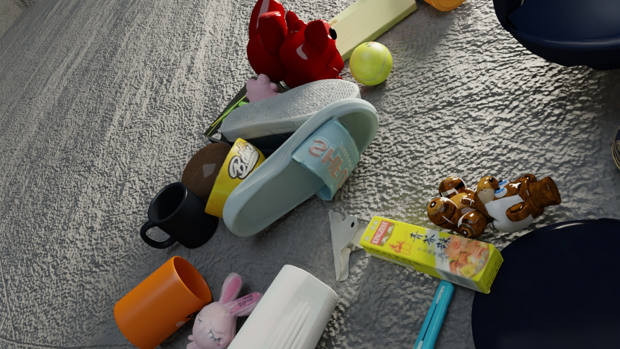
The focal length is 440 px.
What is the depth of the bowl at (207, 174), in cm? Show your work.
Opposite edges: (224, 143), (199, 198)
Physical size ≈ 9.9 cm
Size in pixels = √((224 - 199)² + (198 - 143)²) = 60 px
Distance = focal length · physical size / size in pixels = 440 · 9.9 / 60 = 72.6 cm
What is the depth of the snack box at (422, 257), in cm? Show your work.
Opposite edges: (365, 228), (497, 272)
Physical size ≈ 14.5 cm
Size in pixels = √((497 - 365)² + (272 - 228)²) = 139 px
Distance = focal length · physical size / size in pixels = 440 · 14.5 / 139 = 45.9 cm
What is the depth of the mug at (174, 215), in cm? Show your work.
Opposite edges: (141, 227), (217, 227)
Physical size ≈ 11.4 cm
Size in pixels = 217 - 141 = 76 px
Distance = focal length · physical size / size in pixels = 440 · 11.4 / 76 = 66.0 cm
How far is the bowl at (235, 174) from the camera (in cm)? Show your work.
Opposite edges: (253, 145), (204, 210)
Physical size ≈ 11.8 cm
Size in pixels = √((253 - 204)² + (210 - 145)²) = 81 px
Distance = focal length · physical size / size in pixels = 440 · 11.8 / 81 = 64.1 cm
